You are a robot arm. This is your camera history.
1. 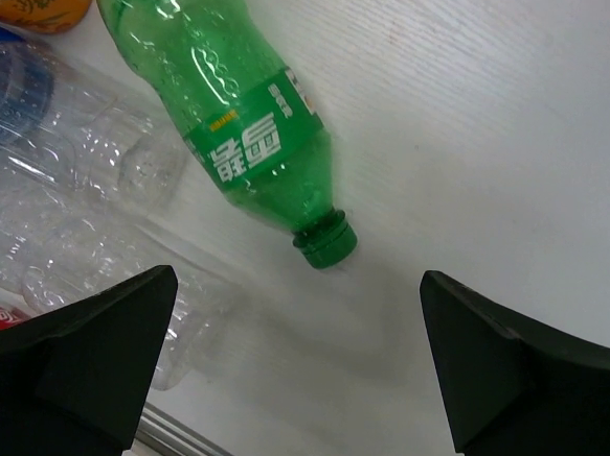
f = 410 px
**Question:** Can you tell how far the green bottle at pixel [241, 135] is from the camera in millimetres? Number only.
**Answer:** 177

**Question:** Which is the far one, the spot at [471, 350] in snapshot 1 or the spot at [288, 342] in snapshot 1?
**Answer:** spot at [288, 342] in snapshot 1

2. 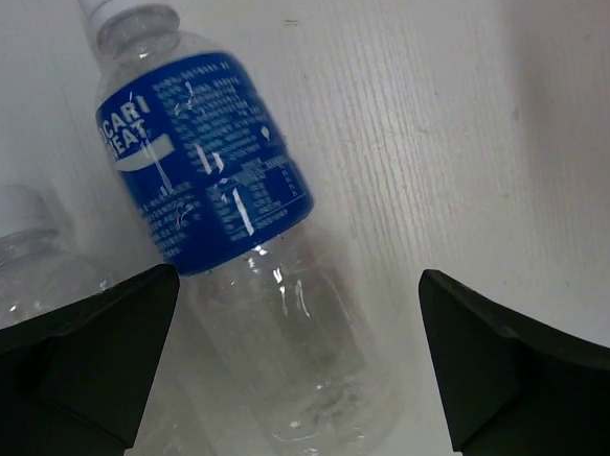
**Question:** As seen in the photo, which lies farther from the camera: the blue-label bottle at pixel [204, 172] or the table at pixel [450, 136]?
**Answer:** table

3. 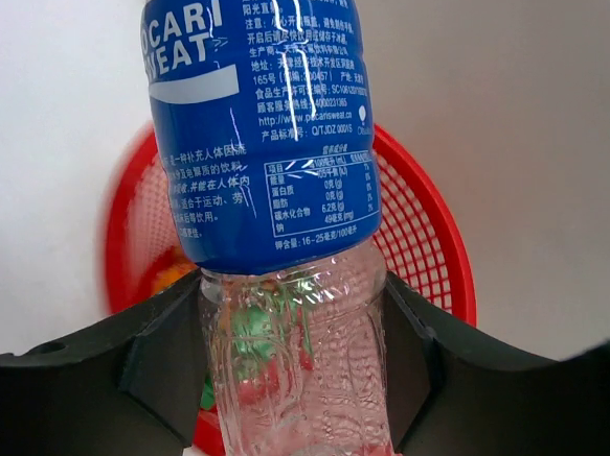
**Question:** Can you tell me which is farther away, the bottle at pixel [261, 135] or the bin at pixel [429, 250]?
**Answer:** bin

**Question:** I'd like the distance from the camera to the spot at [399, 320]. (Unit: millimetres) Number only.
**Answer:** 122

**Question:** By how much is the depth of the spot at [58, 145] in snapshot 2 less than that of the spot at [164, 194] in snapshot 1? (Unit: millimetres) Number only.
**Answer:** 55

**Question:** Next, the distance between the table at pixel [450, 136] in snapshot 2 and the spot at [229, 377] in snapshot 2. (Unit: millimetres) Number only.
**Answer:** 169

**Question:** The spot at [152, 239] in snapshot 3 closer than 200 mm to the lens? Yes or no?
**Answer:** no

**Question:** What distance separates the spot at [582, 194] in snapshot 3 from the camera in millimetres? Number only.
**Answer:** 344

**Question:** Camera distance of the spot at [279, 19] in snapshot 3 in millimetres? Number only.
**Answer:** 123

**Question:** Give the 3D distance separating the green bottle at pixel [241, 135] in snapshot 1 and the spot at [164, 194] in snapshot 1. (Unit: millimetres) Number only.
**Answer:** 97

